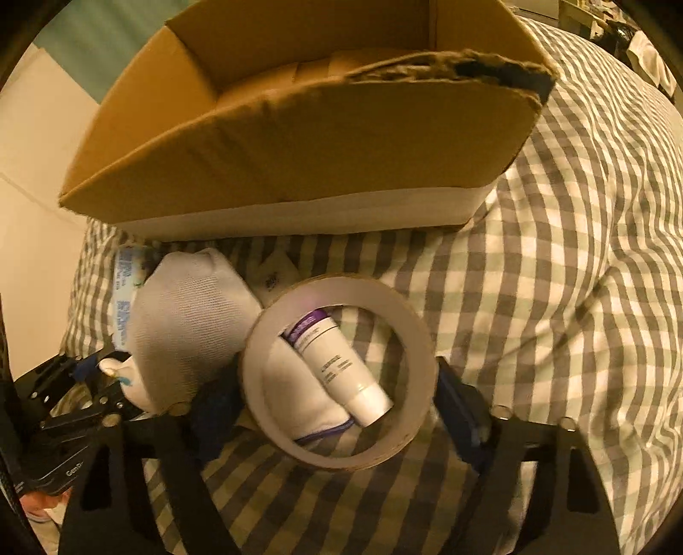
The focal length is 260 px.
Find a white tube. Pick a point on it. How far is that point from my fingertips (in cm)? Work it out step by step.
Where the fingertips would meet: pixel (343, 353), depth ≈ 12.9 cm
White tube: pixel (342, 367), depth ≈ 12.0 cm
Forward = object depth - fingertip depth = 12.0 - 12.9 = -0.9 cm
Right of the fingertips ≈ -0.1 cm
Down from the fingertips ≈ 0.4 cm
Total distance = sqrt(forward^2 + right^2 + down^2) = sqrt((-0.9)^2 + (-0.1)^2 + 0.4^2) = 1.0 cm
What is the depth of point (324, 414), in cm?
11.0
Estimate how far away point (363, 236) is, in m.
0.143
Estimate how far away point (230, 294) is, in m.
0.104
